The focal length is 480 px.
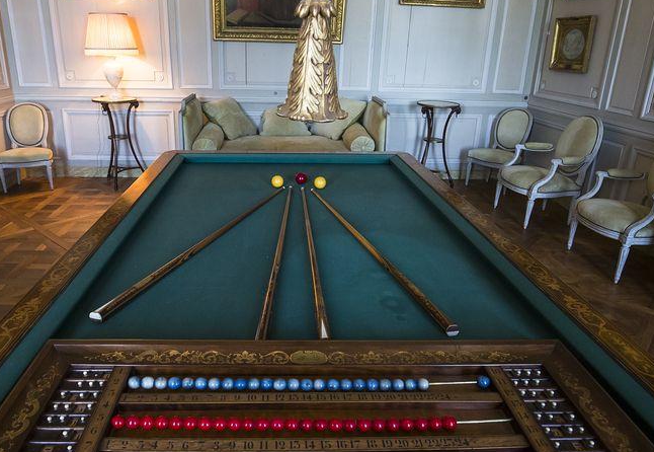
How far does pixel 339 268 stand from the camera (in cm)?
152

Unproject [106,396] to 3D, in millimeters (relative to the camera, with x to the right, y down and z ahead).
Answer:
(-426, 328, 913)

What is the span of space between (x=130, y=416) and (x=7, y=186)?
15.8 feet

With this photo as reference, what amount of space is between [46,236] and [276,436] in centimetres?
343

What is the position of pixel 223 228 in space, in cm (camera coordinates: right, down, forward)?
(-39, 1, 177)

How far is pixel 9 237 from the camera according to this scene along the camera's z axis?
3539 mm

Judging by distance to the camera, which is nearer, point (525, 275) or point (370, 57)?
point (525, 275)

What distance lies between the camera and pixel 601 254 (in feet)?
12.1

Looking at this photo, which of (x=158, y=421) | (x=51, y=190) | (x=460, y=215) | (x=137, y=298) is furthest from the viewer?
(x=51, y=190)

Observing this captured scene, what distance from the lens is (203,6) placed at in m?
4.79

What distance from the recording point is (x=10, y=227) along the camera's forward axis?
373cm

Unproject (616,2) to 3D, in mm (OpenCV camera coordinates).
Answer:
(2341, -1818, 4014)

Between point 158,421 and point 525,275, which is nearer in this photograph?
point 158,421

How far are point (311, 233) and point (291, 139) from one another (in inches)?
127

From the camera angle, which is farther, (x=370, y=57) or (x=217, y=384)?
(x=370, y=57)

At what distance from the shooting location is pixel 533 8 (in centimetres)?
512

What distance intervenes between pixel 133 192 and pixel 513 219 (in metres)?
3.41

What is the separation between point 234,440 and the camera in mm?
837

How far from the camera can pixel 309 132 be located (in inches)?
201

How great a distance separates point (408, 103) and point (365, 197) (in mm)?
3423

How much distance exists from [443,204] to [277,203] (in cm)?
71

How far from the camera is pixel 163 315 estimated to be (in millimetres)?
1229

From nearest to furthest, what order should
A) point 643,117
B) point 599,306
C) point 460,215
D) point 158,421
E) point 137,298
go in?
point 158,421
point 137,298
point 460,215
point 599,306
point 643,117
